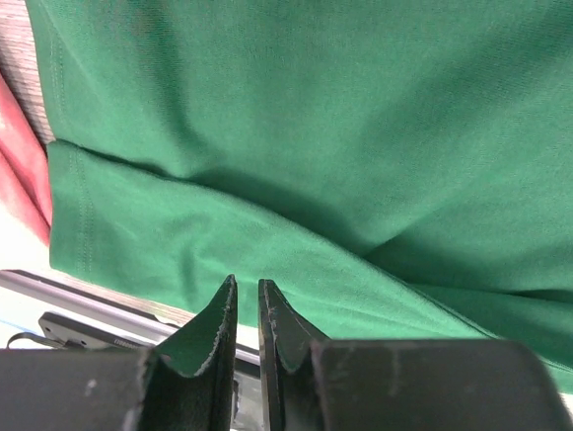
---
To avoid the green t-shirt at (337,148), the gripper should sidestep left.
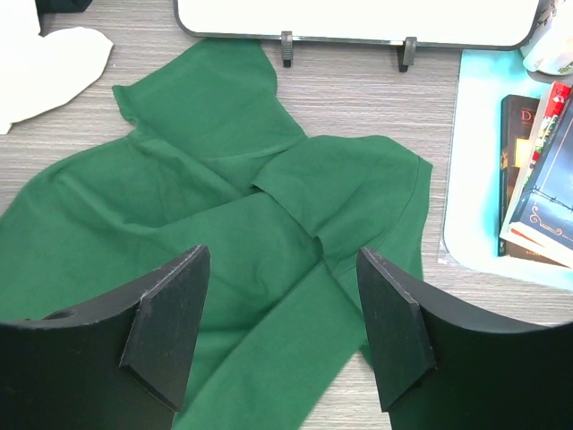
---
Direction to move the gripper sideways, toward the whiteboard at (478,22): right.
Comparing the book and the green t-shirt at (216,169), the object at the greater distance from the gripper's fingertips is the book.
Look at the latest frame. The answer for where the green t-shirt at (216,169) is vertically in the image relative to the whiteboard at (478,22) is down.
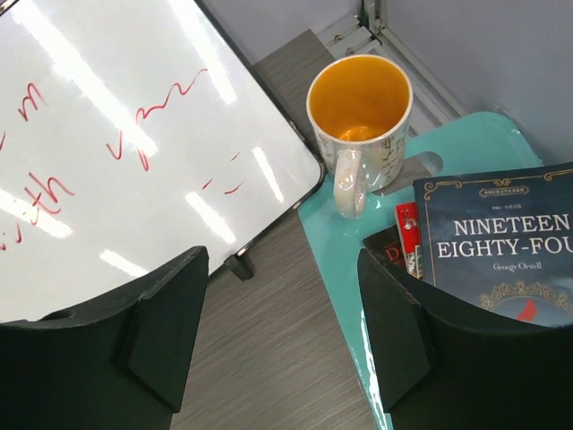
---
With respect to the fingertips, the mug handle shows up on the right side of the frame.
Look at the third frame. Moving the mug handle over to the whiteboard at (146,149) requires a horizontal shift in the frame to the left.
